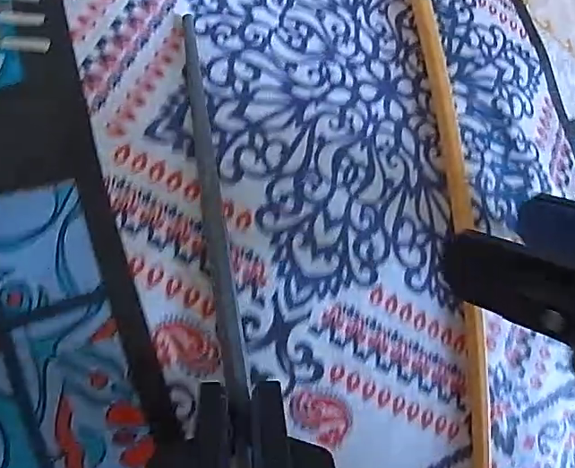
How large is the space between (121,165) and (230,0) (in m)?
0.064

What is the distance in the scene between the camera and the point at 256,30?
0.158 meters

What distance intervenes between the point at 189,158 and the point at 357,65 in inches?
2.52

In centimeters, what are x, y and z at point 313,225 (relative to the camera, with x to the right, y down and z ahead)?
(0.7, -0.2, 14.8)

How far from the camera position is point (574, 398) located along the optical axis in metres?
0.167

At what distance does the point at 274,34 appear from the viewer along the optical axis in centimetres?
16.0

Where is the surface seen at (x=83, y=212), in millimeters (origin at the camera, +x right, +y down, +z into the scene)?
(-50, -6, 129)

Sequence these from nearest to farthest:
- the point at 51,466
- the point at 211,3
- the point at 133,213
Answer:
the point at 51,466
the point at 133,213
the point at 211,3

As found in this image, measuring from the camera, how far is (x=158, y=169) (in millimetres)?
138

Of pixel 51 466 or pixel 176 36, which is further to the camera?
pixel 176 36

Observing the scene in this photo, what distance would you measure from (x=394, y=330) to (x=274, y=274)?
3.8 cm

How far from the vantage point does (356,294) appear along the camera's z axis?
5.80 inches

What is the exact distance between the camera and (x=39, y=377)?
0.379ft

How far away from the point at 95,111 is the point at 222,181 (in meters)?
0.039

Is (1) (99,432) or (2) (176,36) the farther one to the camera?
(2) (176,36)

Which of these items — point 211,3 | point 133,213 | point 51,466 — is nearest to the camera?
point 51,466

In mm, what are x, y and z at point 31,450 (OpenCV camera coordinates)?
(-59, 50, 110)

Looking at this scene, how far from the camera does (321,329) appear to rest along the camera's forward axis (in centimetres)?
14.2

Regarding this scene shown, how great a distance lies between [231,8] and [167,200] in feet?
0.214

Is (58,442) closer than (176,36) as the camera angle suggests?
Yes

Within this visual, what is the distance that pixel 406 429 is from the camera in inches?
5.62

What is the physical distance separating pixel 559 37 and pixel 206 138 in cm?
16.5

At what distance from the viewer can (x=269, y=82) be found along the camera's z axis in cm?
15.5
